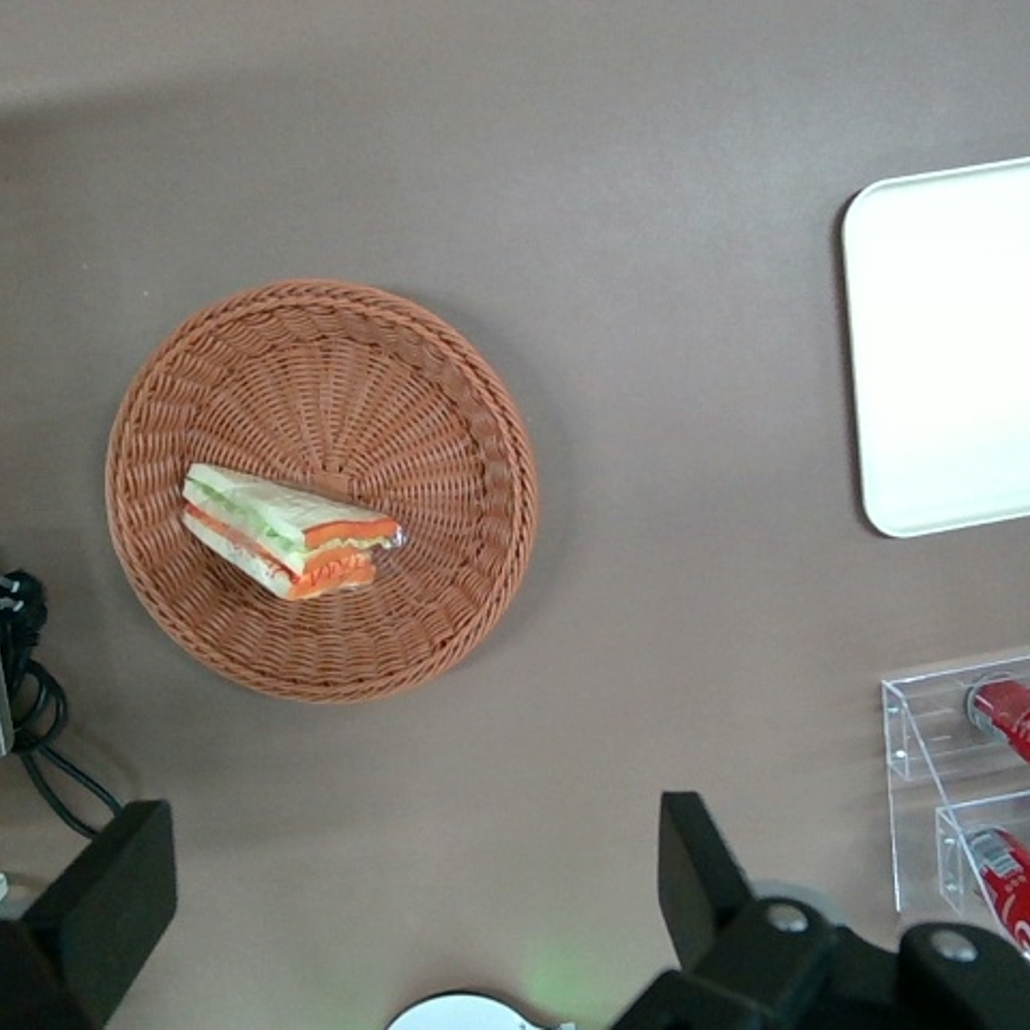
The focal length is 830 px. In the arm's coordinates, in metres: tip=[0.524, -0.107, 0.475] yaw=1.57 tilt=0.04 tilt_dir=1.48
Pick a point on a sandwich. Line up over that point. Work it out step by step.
Sandwich: at (305, 546)
Spot straight below the gripper: (486, 494)
Error right in the picture ~ -0.112 m
Error up in the picture ~ -0.019 m
Picture right, in the arm's axes = (cos(yaw), sin(yaw)) = (cos(1.57), sin(1.57)) = (0.001, 1.000)
Picture up, in the arm's axes = (-sin(yaw), cos(yaw)) = (-1.000, 0.001)
Move = error right * picture right + error up * picture up = -0.112 * (0.001, 1.000) + (-0.019) * (-1.000, 0.001) = (0.019, -0.112) m
New position = tip + move = (0.524, -0.107) + (0.019, -0.112) = (0.543, -0.219) m
Length of the move = sqrt(0.019**2 + (-0.112)**2) = 0.114 m
Already lined up (within 0.02 m)? 0.114 >= 0.02, so no
